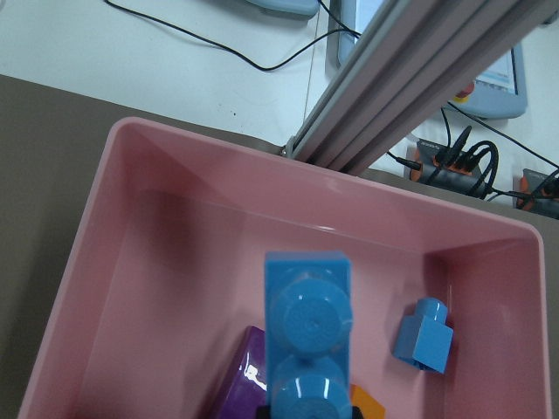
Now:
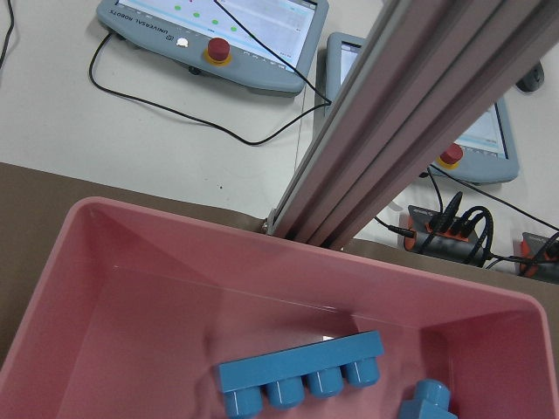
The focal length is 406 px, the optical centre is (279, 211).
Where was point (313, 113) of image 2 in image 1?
[326, 38]
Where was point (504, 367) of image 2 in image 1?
[499, 287]
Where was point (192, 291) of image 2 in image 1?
[216, 212]
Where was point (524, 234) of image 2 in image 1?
[524, 170]
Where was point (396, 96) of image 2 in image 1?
[438, 28]
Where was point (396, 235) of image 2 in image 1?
[402, 167]
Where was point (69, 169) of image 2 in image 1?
[83, 90]
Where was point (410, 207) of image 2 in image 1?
[418, 140]
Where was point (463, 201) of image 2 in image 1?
[471, 135]
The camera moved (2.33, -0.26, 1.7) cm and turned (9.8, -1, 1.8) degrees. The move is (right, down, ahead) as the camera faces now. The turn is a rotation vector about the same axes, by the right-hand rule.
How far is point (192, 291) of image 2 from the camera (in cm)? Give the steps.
In image 1: (216, 212)
Lens distortion: small
Corrected for the turn = (216, 212) rotated by (-9.8, 1, -1.8) degrees = (223, 284)
Shift in x = 223 - 192 = 31 px
Pixels from centre = 223 - 279 = -56 px
Depth = (focal length * move right - pixels from centre * move ahead) / shift = (406 * 2.33 - (-56) * 1.7) / 31 = (945.98 - (-95.2)) / 31 = 1041.18 / 31 = 33.6 cm
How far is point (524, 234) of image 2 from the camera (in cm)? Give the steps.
In image 1: (524, 170)
Lens distortion: small
Corrected for the turn = (524, 170) rotated by (-9.8, 1, -1.8) degrees = (532, 232)
Shift in x = 532 - 524 = 8 px, too small to triangulate
Depth by eye ~ 57.0 cm
